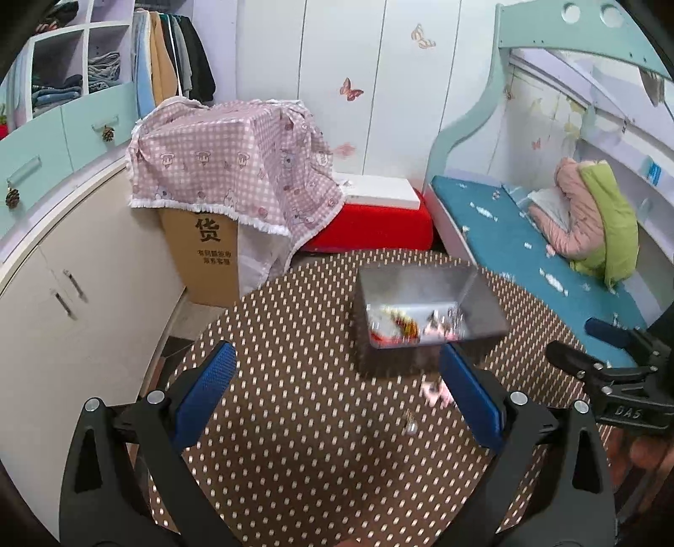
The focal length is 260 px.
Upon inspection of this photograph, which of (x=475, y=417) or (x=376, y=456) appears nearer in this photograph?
(x=475, y=417)

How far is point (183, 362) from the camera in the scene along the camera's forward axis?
0.225 metres

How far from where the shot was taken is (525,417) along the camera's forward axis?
2.04 inches

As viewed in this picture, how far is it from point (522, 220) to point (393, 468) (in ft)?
4.662

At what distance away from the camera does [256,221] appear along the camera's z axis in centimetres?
73.5

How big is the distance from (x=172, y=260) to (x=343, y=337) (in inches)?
39.96

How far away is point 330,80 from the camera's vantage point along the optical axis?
1.060 meters

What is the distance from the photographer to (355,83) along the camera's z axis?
3.504 feet

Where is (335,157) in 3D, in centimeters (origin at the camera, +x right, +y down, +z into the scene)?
(-0.9, -64.4, 136.6)

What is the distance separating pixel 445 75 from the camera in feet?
3.222

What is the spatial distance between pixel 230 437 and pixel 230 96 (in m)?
1.446

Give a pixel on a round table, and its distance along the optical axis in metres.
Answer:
(295, 463), 0.169 metres

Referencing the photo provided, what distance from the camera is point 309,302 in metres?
0.302

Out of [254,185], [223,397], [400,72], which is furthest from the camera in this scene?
[400,72]

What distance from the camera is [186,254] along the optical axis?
941mm

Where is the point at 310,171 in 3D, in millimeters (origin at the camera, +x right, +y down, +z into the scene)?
(-124, -465, 1128)

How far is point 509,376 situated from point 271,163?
88.1 centimetres

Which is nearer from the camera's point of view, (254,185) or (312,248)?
(254,185)
